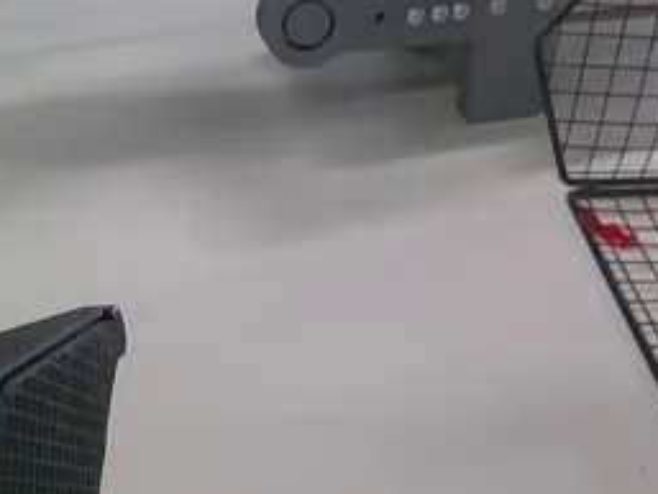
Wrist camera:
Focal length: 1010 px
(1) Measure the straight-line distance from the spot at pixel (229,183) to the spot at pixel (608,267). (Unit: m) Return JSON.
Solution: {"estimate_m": 0.161}
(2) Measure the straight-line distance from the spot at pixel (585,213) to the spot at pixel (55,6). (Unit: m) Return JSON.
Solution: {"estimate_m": 0.337}
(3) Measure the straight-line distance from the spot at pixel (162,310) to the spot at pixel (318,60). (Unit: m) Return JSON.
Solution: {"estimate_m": 0.136}
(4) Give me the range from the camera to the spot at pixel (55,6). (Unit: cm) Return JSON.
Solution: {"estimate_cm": 58.8}
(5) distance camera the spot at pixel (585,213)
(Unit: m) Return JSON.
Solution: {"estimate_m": 0.416}
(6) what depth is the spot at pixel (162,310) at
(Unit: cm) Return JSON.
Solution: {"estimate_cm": 36.2}
